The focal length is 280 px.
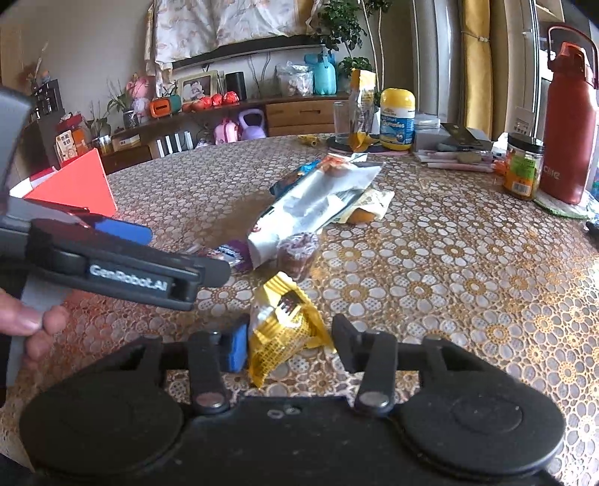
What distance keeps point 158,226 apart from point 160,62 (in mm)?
1790

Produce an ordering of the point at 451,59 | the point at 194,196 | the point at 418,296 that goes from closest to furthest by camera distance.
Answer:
the point at 418,296 → the point at 194,196 → the point at 451,59

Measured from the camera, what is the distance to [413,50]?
1.18m

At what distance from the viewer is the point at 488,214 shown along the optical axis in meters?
0.27

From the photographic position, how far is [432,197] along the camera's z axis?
0.992 ft

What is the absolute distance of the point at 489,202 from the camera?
290 mm

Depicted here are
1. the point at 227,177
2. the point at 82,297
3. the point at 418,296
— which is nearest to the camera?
the point at 418,296

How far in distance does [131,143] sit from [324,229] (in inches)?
78.04

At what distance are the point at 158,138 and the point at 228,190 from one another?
174.4 centimetres

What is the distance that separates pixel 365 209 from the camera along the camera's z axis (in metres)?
0.25

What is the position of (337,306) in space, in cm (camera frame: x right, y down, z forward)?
(2.9, 3.5, 18.6)

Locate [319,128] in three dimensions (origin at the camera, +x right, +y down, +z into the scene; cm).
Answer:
(14.3, -71.6, 147.6)

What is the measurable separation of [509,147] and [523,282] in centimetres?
22.1

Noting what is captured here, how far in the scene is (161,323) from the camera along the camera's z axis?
18.5cm

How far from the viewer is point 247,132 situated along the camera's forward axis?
5.104 ft

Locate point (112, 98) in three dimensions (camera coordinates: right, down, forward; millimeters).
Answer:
(-1483, -1270, 1654)

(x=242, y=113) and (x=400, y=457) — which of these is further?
(x=242, y=113)

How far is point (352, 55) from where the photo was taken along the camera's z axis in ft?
4.45

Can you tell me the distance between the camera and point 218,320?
0.606ft

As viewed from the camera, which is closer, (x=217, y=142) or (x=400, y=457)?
(x=400, y=457)

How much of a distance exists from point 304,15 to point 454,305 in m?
1.83

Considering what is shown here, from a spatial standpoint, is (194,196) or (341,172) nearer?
(341,172)

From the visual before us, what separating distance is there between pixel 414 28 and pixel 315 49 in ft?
2.16
